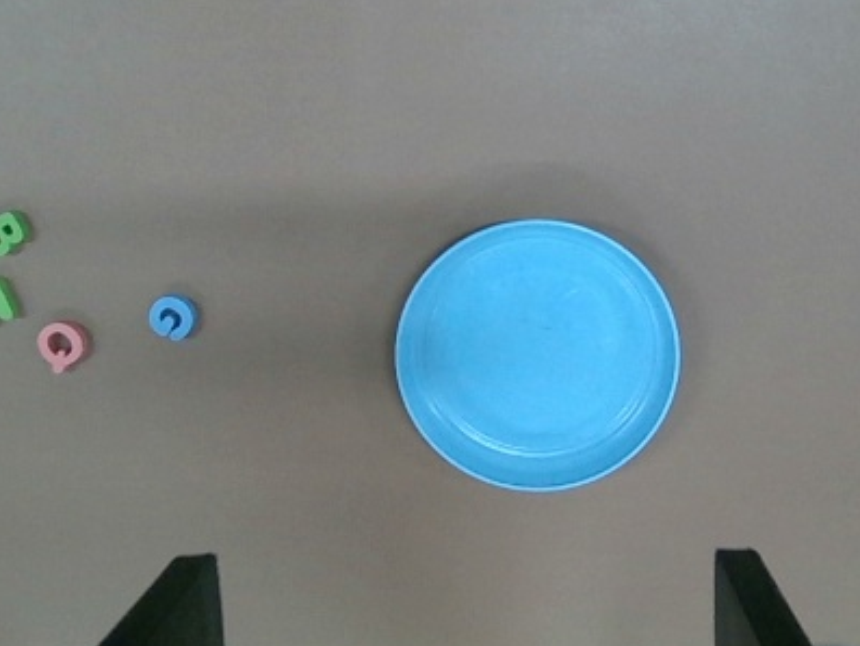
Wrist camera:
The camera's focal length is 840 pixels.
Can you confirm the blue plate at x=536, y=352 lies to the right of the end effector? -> yes
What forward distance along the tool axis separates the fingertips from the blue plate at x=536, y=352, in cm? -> 43.5 cm
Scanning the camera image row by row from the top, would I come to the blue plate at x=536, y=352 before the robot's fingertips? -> yes
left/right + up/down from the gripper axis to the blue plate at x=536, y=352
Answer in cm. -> right: 2.5 cm; down: 5.6 cm
